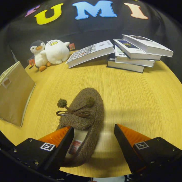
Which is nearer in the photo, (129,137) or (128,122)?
(129,137)

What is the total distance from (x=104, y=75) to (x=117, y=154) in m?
0.314

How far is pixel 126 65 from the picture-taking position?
1.004 ft

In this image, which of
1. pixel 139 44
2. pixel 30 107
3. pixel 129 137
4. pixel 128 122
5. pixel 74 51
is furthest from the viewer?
pixel 74 51

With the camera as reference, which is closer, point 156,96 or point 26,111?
point 156,96

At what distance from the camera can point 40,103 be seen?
295mm

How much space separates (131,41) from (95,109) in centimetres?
41.0

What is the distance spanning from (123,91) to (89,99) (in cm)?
13.3

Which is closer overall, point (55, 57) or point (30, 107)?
point (30, 107)

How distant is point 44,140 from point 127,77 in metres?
0.323

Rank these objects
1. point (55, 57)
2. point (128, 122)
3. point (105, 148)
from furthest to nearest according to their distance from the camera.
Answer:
point (55, 57) → point (128, 122) → point (105, 148)

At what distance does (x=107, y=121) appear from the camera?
0.208m

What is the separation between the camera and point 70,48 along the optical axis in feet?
1.568

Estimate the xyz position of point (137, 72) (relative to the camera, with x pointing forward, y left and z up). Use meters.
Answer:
(0.303, -0.192, 0.090)

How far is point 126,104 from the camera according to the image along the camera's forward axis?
0.228 m

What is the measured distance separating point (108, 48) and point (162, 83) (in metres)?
0.284

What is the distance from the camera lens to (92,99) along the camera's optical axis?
190 millimetres

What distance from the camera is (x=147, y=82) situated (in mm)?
260

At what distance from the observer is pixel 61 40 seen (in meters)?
0.610

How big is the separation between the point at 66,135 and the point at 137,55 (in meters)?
0.338

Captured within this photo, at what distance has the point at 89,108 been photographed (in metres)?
0.180

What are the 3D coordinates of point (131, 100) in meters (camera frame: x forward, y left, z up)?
(0.231, -0.125, -0.033)

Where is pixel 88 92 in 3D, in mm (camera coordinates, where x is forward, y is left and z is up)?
(213, 8, -4)
